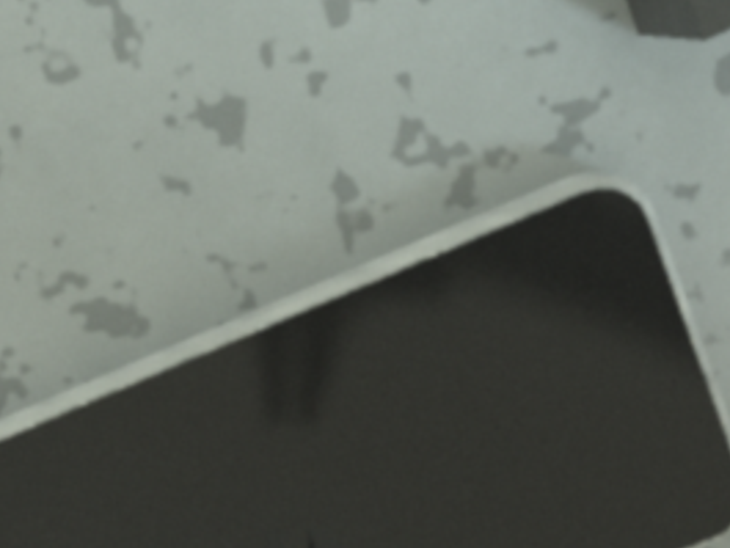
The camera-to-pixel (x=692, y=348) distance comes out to 20.0cm.
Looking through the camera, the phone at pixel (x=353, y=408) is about 19.8cm away.
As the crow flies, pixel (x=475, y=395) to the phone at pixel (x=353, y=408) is 2.3cm.
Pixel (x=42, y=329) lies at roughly 19.8cm from the camera.
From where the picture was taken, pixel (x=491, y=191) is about 19.9cm away.
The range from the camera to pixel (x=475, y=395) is 19.9cm.
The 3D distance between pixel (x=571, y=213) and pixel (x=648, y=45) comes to 3.3cm.
